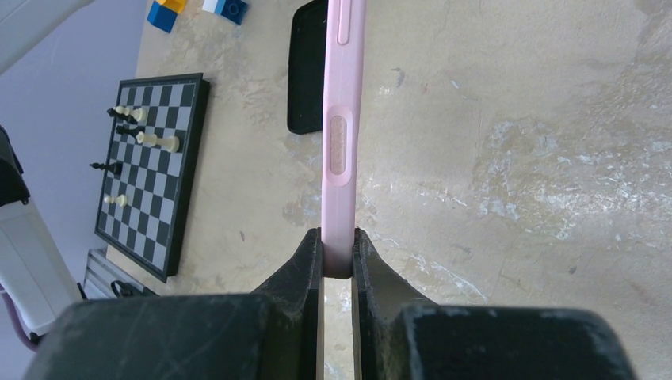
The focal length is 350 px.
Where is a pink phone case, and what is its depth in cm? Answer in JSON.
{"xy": [344, 63], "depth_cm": 10.9}
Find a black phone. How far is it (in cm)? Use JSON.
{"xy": [309, 23], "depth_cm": 39.7}
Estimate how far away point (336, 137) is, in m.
0.114
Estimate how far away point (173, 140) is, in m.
0.514
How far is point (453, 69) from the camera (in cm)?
29.0
